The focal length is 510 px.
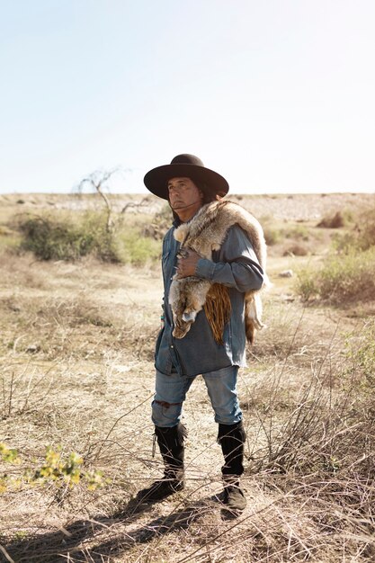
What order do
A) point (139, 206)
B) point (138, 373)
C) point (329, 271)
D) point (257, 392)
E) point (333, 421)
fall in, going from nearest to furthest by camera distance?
point (333, 421) → point (257, 392) → point (138, 373) → point (329, 271) → point (139, 206)

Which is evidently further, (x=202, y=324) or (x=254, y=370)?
(x=254, y=370)

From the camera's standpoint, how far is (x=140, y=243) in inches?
640

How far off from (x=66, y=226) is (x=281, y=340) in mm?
11252

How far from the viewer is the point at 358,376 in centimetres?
385

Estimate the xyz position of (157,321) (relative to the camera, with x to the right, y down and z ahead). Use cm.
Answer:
(-42, 57, 724)

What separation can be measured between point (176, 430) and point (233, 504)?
1.56 feet

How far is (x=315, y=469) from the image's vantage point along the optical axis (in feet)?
9.46

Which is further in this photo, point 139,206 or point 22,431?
point 139,206

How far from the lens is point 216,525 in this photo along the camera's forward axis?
2443 millimetres

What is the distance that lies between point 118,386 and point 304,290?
5.81m

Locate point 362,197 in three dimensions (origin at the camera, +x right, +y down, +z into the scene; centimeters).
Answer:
(726, -348, 2105)

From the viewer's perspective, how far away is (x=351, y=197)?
56.8m

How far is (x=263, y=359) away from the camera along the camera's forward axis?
5676mm

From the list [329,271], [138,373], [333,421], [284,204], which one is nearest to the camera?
[333,421]

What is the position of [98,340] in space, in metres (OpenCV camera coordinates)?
(-1.11, 0.74, 6.36)

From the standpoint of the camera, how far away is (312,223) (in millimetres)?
35156

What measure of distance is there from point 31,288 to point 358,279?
6.34 m

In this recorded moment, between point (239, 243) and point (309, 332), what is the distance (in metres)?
4.05

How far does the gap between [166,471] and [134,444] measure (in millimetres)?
570

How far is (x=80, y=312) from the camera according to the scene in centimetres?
739

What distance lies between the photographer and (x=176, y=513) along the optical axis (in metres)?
2.59

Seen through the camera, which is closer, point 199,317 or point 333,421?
point 199,317
